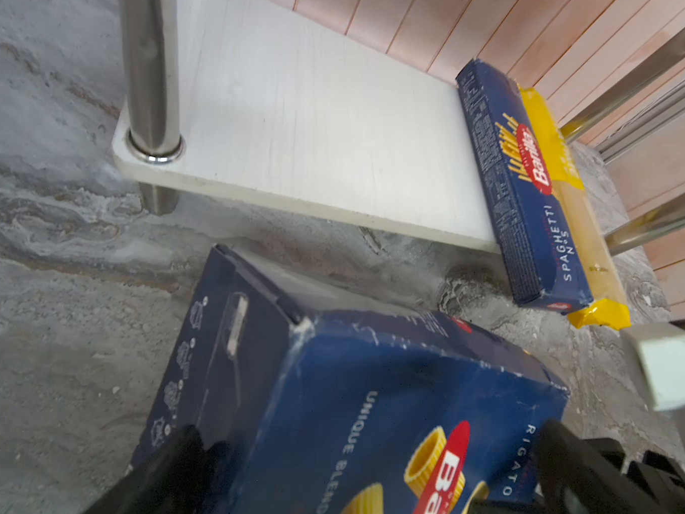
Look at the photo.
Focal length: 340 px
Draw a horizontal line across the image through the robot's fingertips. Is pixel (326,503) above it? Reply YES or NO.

NO

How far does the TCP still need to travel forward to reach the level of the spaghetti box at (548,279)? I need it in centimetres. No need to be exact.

17 centimetres

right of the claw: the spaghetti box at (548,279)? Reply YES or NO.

YES

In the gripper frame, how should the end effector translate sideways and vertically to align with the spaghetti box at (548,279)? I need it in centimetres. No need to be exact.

15 centimetres to the right, then 6 centimetres down

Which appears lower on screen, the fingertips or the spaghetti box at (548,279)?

the fingertips

